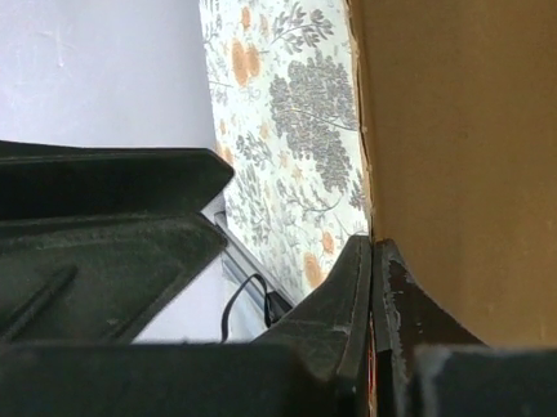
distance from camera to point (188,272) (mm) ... 148
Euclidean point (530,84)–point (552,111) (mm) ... 14
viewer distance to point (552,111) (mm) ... 179
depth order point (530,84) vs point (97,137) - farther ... point (97,137)
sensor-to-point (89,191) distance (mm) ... 180
